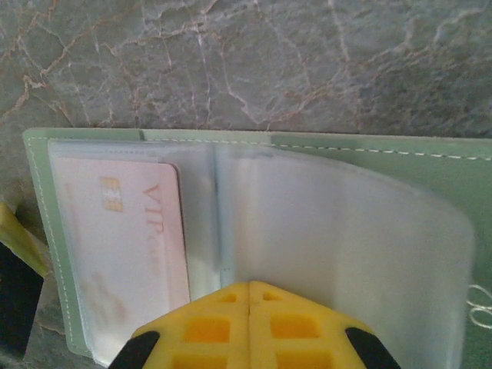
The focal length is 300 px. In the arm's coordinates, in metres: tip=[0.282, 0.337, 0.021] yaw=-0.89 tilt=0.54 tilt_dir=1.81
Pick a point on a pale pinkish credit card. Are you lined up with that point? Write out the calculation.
Pale pinkish credit card: at (120, 207)
Going straight down, the gripper lands at: (250, 295)
Gap right in the picture ~ -0.051 m
Gap up in the picture ~ 0.022 m
Picture right, in the arm's axes = (cos(yaw), sin(yaw)) = (cos(-0.89), sin(-0.89)) = (0.629, -0.777)
Picture up, in the arm's axes = (-sin(yaw), cos(yaw)) = (0.777, 0.629)
Move = gap right * picture right + gap up * picture up = -0.051 * (0.629, -0.777) + 0.022 * (0.777, 0.629) = (-0.015, 0.053) m
Target = tip + move = (0.282, 0.337) + (-0.015, 0.053) = (0.267, 0.390) m
Length of the move = sqrt((-0.015)**2 + 0.053**2) = 0.055 m
Lined up (within 0.02 m)? 0.055 >= 0.02, so no
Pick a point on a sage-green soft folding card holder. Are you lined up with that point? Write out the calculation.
Sage-green soft folding card holder: at (453, 167)
Going straight down, the gripper lands at: (250, 295)
Gap right in the picture ~ 0.048 m
Gap up in the picture ~ 0.043 m
Picture right, in the arm's axes = (cos(yaw), sin(yaw)) = (cos(-0.89), sin(-0.89)) = (0.629, -0.777)
Picture up, in the arm's axes = (-sin(yaw), cos(yaw)) = (0.777, 0.629)
Move = gap right * picture right + gap up * picture up = 0.048 * (0.629, -0.777) + 0.043 * (0.777, 0.629) = (0.064, -0.010) m
Target = tip + move = (0.282, 0.337) + (0.064, -0.010) = (0.346, 0.327) m
Length of the move = sqrt(0.064**2 + (-0.010)**2) = 0.065 m
Lined up (within 0.02 m)? 0.065 >= 0.02, so no
